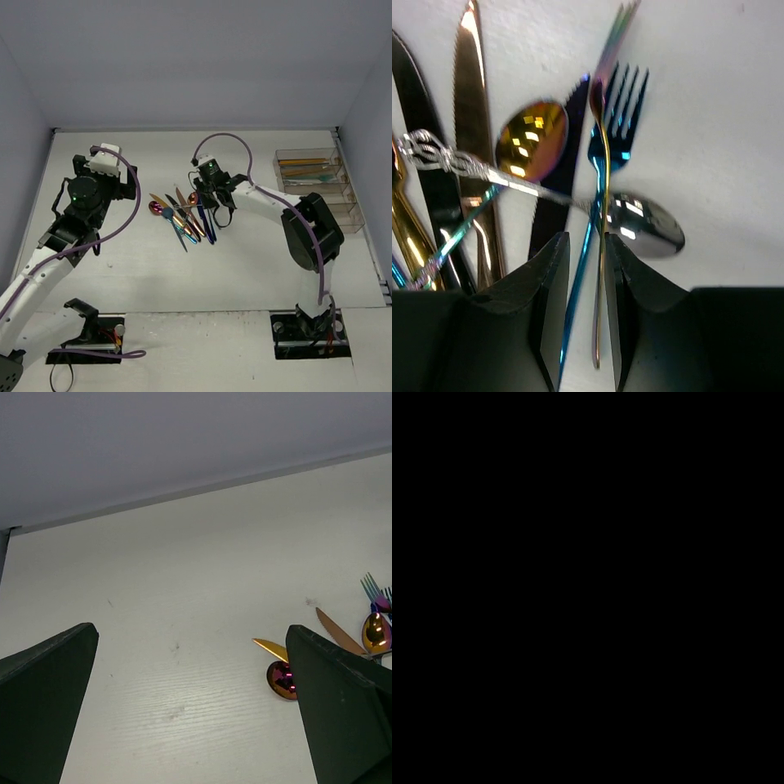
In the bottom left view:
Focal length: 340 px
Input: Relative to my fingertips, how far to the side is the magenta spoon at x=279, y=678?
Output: 9.7 cm to the right
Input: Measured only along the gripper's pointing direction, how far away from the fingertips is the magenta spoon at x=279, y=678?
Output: 9.3 cm
